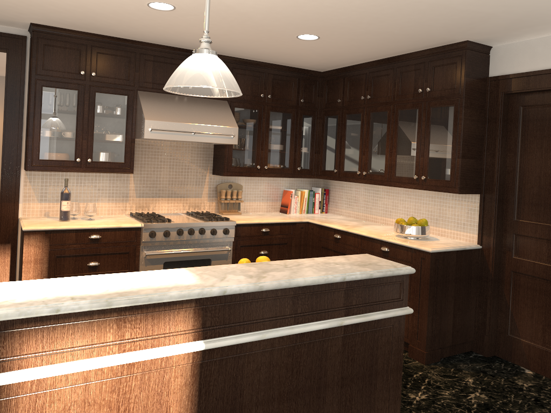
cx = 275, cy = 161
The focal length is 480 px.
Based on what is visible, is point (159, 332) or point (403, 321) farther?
point (403, 321)

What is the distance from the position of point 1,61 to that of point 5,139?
230cm

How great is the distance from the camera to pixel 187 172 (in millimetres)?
5084

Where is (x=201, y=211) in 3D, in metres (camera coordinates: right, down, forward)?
(-0.81, 0.54, 5.18)

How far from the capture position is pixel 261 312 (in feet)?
5.87

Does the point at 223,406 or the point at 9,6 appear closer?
the point at 223,406

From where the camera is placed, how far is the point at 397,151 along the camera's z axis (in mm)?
4505

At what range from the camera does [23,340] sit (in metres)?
1.38

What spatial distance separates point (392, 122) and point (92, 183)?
2954mm

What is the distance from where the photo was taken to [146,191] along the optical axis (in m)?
4.87

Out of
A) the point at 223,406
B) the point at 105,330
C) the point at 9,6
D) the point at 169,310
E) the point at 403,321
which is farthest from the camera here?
the point at 9,6

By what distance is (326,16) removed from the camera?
3.42m

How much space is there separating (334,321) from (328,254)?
116 inches

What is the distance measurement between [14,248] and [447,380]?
378 cm

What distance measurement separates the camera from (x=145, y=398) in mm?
1571

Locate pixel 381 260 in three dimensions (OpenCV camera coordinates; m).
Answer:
(0.51, 0.47, 2.29)

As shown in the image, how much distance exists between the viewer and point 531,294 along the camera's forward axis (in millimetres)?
3738

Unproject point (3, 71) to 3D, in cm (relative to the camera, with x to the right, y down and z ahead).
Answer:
(-386, -128, 675)

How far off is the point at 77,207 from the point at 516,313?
385cm

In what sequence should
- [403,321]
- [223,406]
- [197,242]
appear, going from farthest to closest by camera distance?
[197,242] → [403,321] → [223,406]

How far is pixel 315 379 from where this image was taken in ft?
6.32

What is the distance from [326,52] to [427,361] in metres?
2.82

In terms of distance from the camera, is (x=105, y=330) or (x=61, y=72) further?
(x=61, y=72)
